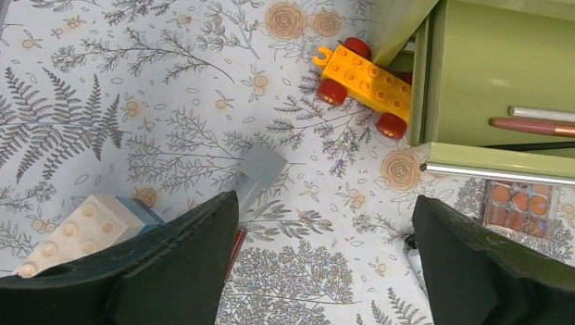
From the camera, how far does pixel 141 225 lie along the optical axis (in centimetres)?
29.2

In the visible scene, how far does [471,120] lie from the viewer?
0.982ft

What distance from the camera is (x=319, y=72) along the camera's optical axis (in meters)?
0.38

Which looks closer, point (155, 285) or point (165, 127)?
point (155, 285)

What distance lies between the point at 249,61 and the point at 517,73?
0.23 meters

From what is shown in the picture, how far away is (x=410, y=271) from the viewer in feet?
1.18

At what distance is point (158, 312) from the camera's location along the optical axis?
0.281 feet

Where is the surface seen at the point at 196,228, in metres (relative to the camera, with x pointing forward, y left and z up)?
(0.109, 0.024, -0.017)

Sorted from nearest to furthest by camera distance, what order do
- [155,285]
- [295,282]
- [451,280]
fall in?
[155,285]
[451,280]
[295,282]

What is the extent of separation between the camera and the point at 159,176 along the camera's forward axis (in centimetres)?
36.4

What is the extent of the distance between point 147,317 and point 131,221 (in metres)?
0.21

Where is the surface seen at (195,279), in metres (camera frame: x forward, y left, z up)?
(0.109, 0.024, -0.031)

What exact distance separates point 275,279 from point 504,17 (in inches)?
11.54

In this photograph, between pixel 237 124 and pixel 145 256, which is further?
pixel 237 124

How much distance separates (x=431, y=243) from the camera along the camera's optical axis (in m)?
0.12

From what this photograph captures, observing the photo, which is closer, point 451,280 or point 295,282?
point 451,280

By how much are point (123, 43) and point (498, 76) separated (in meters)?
0.33

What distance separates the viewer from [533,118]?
11.61 inches

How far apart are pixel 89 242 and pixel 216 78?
18.3 centimetres

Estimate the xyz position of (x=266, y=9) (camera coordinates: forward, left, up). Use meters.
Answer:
(0.387, 0.020, 0.148)

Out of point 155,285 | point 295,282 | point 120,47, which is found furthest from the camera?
point 120,47

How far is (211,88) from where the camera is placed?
375mm

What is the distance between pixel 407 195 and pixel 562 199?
0.533 ft
